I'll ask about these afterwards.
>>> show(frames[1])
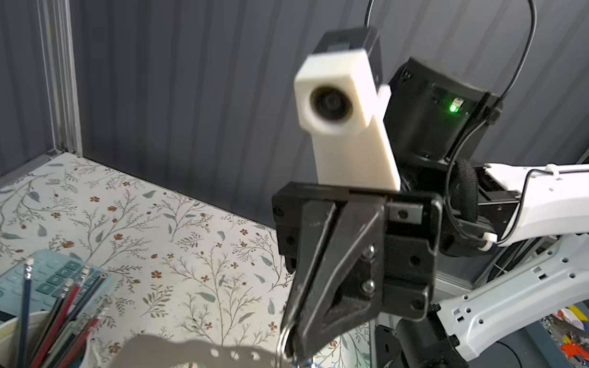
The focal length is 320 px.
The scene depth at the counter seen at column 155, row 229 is 60.4 cm.
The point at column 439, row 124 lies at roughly 23.1 cm from the camera.
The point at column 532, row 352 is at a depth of 64.3 cm.
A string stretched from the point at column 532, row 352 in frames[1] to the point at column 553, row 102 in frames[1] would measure 46.0 cm.
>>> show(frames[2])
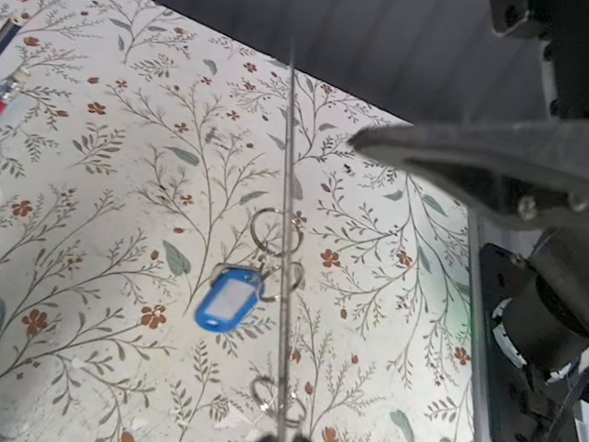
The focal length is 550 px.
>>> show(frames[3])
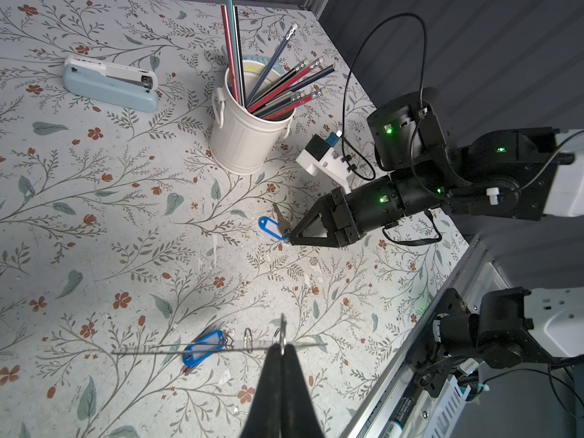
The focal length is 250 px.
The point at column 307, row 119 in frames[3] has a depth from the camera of 50.6 cm.
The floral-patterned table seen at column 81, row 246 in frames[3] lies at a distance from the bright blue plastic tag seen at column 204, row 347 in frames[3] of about 16.9 cm.
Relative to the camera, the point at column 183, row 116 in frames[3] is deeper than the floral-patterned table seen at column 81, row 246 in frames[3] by 11.7 cm.
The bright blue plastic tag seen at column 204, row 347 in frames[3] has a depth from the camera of 27.6 cm.
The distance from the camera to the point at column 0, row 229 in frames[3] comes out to 22.8 cm.
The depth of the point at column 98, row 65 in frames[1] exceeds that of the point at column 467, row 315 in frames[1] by 25.2 cm.
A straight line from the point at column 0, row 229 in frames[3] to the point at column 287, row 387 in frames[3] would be 32.9 cm long.
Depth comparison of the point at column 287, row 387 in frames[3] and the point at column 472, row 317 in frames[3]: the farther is the point at column 472, row 317 in frames[3].
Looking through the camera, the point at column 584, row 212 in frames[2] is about 16.6 cm away.
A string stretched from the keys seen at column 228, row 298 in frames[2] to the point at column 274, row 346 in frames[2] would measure 4.8 cm.
